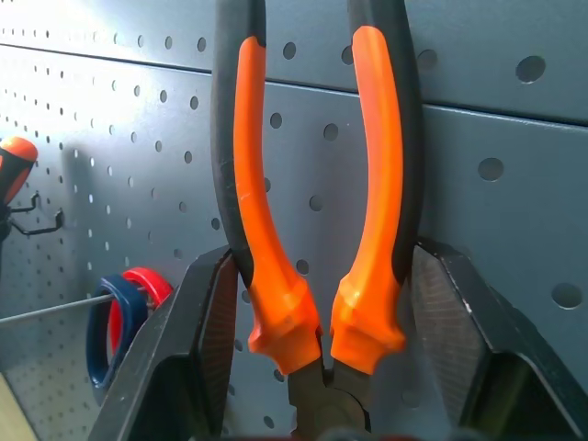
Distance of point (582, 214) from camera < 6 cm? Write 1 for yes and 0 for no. 0
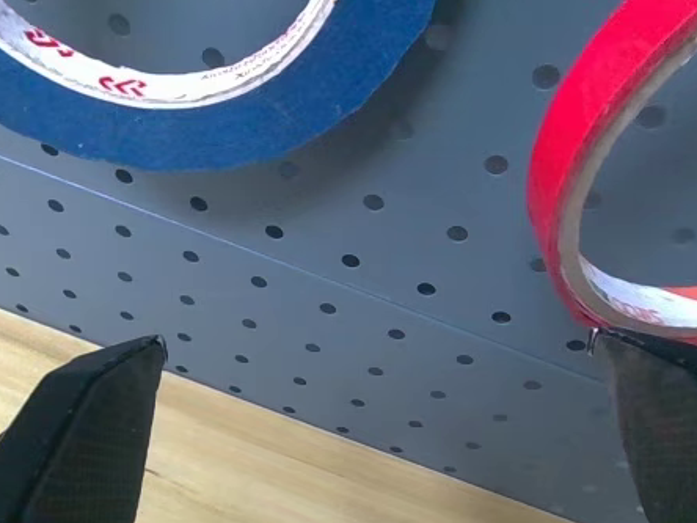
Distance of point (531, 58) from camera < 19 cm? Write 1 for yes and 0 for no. 1
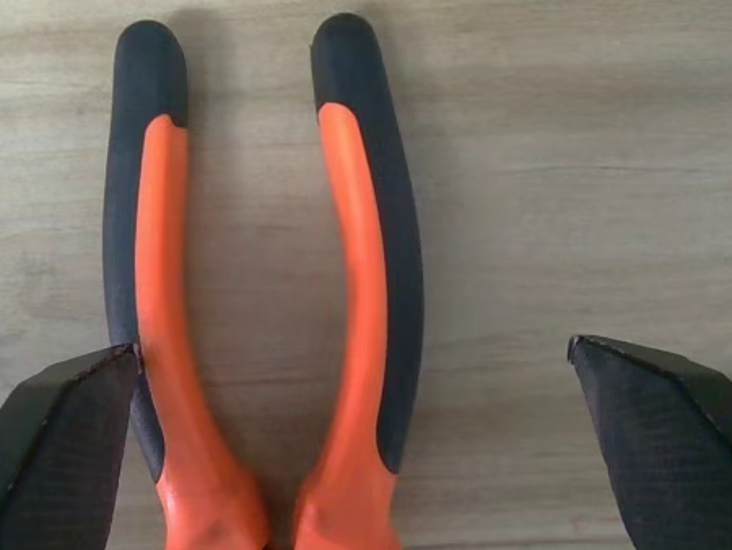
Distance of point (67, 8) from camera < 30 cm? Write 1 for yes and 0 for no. 1
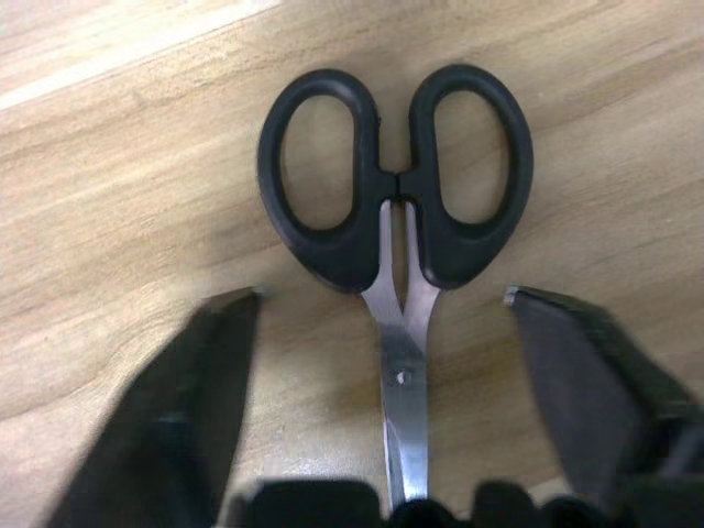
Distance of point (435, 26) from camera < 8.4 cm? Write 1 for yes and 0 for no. 0
